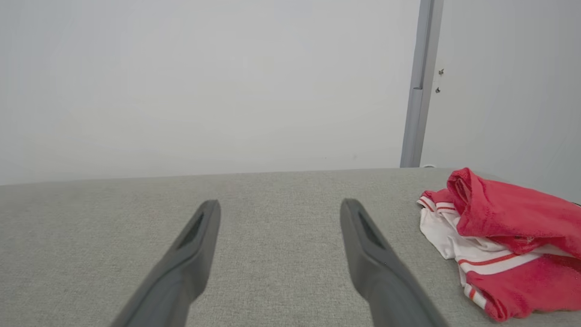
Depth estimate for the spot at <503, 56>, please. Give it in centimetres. 64.0 centimetres
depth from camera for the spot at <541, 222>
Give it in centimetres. 26.8 centimetres
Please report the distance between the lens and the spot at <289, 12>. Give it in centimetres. 54.2 centimetres
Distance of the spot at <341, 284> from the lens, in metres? 0.272 metres
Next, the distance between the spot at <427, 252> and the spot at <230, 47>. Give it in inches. 18.8 inches
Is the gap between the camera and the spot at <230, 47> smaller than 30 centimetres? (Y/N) N
